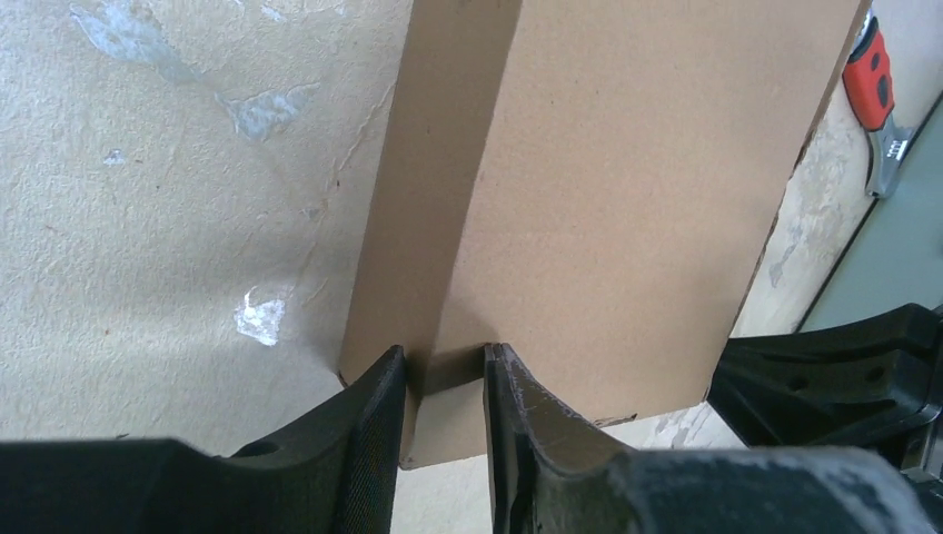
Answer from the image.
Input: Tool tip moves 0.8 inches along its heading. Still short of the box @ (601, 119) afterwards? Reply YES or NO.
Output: YES
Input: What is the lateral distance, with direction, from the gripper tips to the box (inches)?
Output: Right 1.7 inches
